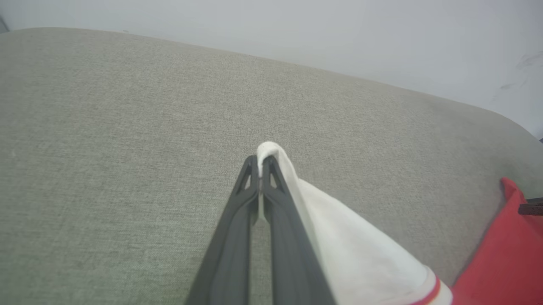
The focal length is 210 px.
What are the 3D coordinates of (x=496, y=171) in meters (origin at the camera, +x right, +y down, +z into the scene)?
(0.315, 0.035, 0.272)

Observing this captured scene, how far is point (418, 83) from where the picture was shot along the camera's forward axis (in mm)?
590

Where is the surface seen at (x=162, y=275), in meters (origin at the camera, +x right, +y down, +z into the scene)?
(-0.064, 0.078, 0.122)

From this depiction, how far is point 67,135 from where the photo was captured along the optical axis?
0.542 feet

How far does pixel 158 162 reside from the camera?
0.545ft

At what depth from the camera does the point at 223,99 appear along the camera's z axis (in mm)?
236

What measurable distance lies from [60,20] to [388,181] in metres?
0.689

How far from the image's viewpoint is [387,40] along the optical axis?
0.496 m

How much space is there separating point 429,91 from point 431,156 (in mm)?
487

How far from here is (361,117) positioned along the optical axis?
0.277m

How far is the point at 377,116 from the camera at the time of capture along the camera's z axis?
287 mm

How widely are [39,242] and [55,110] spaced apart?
0.406 ft

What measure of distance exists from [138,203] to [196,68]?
19.3cm

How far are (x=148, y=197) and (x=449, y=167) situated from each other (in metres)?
0.322

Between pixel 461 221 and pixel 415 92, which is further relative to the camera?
pixel 415 92

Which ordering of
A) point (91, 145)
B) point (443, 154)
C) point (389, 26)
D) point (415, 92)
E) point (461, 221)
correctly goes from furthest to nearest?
1. point (389, 26)
2. point (415, 92)
3. point (443, 154)
4. point (461, 221)
5. point (91, 145)

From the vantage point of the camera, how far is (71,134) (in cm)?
16.6

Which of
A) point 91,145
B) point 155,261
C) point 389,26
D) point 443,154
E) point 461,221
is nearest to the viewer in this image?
point 155,261

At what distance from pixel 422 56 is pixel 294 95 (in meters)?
0.480

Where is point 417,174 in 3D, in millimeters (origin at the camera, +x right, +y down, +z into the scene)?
(163, 31, 226)

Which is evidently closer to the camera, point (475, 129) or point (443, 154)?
point (443, 154)

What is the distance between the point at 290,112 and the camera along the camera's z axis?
0.247 m

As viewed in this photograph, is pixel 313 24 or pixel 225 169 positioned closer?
pixel 225 169
